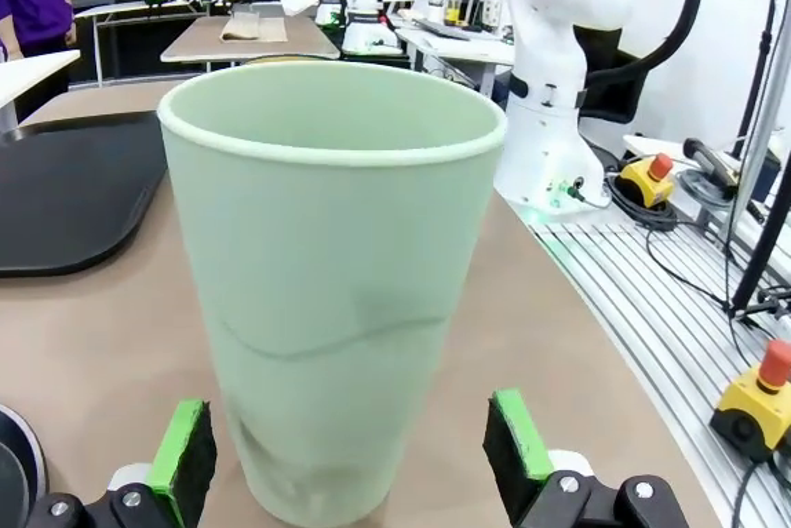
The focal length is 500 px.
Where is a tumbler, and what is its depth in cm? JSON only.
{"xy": [330, 288], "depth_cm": 10.3}
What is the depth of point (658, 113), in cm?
265.8
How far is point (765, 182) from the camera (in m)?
0.77
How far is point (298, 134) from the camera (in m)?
0.17
